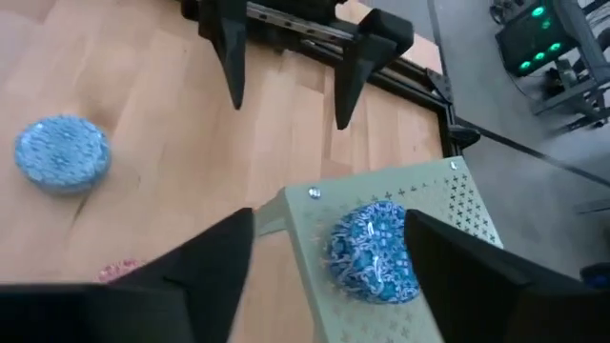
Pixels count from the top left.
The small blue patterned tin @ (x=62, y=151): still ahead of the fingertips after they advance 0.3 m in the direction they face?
no

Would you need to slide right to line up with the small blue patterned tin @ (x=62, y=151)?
no

